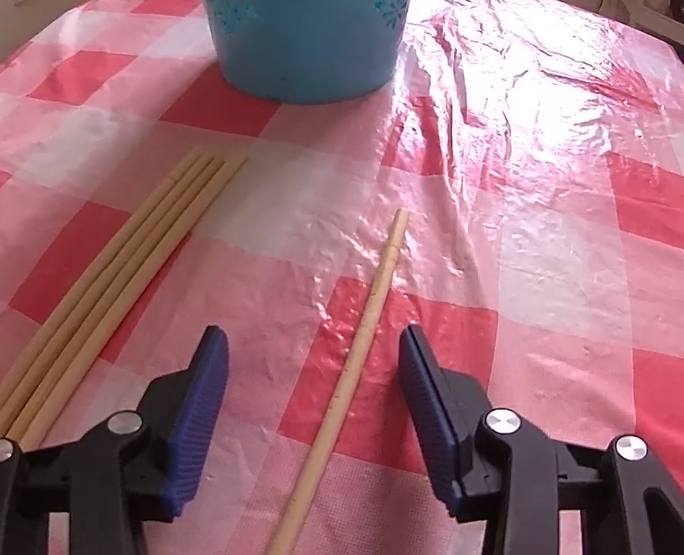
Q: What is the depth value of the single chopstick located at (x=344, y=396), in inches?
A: 4.8 inches.
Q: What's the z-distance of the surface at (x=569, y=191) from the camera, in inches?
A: 6.8 inches.
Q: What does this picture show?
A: Two dark gripper fingers are on either side of a thin wooden stick on a shiny red-and-white checked tablecloth, with more sticks to the left and a blue-teal container behind.
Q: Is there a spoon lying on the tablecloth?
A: No, there isn't.
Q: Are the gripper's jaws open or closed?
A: Open.
